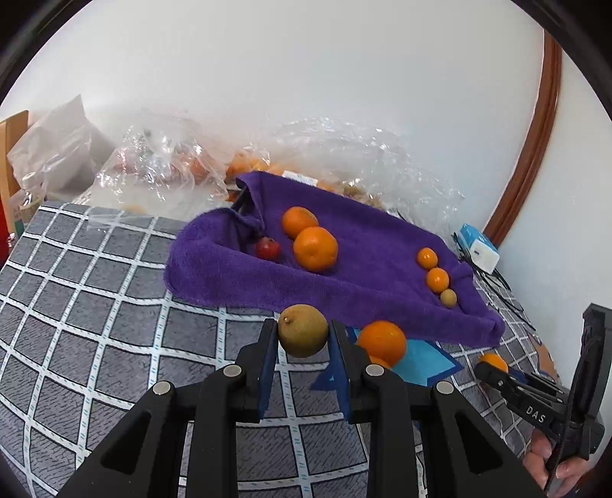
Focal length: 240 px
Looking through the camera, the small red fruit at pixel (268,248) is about 21 centimeters away.
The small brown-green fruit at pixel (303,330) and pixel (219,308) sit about 8 centimeters from each other.
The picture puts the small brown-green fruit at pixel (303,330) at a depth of 11 centimeters.
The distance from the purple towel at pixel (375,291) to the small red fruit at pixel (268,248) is 10 centimeters.
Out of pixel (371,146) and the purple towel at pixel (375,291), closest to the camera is the purple towel at pixel (375,291).
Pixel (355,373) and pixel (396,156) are 47 centimeters apart.
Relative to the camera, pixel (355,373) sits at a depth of 8 centimeters.
